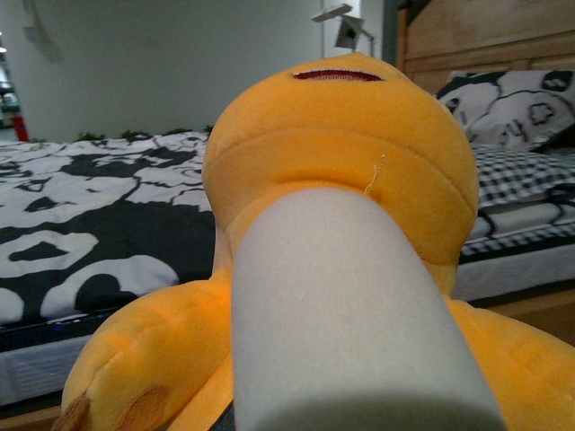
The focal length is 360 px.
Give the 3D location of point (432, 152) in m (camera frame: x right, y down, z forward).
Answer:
(0.043, -0.020, 0.106)

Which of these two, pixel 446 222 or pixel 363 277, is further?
pixel 446 222

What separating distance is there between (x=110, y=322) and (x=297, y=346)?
0.051 metres

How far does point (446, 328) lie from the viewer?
0.068 m

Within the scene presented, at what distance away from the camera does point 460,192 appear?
0.112m

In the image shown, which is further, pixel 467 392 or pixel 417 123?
pixel 417 123

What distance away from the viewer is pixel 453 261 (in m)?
0.127

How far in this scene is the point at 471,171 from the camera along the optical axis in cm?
11.5

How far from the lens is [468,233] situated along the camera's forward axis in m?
0.123

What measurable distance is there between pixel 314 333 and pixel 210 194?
7.2cm

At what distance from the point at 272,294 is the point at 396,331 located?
0.083ft

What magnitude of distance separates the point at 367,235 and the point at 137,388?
2.44 inches

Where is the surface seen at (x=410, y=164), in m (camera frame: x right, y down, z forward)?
(0.036, -0.016, 0.106)

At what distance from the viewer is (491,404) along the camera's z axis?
61 mm

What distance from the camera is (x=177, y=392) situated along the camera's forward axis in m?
0.086

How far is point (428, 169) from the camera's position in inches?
4.19

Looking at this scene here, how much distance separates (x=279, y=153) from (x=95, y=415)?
79mm

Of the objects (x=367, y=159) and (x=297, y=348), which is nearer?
(x=297, y=348)

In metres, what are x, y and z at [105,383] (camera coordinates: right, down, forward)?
(-0.039, 0.035, 0.075)

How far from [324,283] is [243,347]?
0.021 meters

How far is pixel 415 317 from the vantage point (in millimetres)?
66
